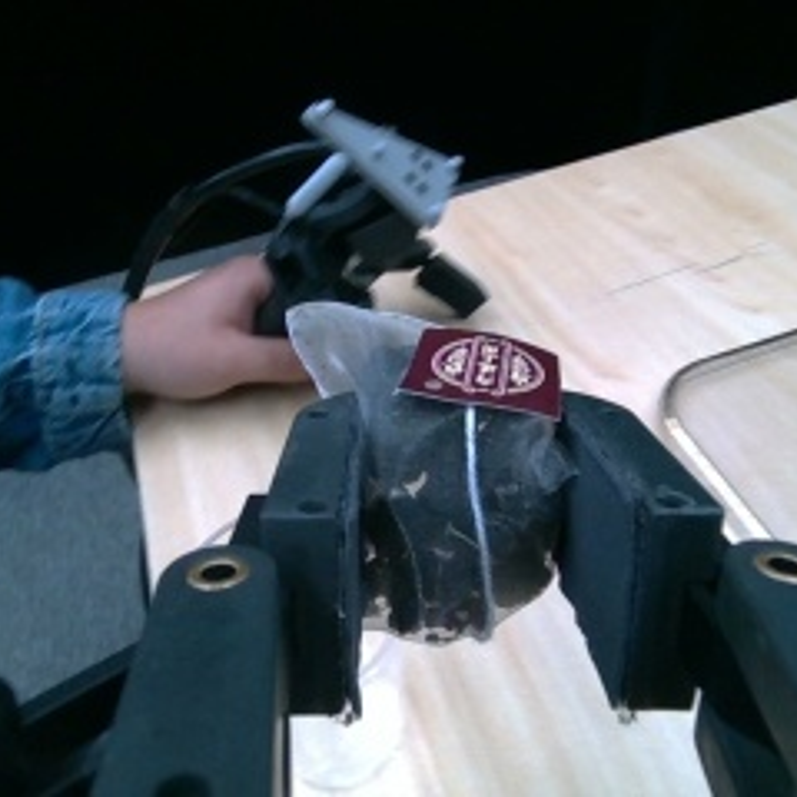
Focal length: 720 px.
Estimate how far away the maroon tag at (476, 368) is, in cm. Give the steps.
Real span ≈ 2.0 cm
Opposite edges: (414, 359), (558, 381)
Apparent span = √((558 - 414)² + (381 - 359)²) = 146 px
Distance from the camera = focal length × real span / apparent span = 720 × 2.0 / 146 = 9.9 cm
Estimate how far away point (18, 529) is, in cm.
120.8
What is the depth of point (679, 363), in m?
0.389
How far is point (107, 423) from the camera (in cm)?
38.5
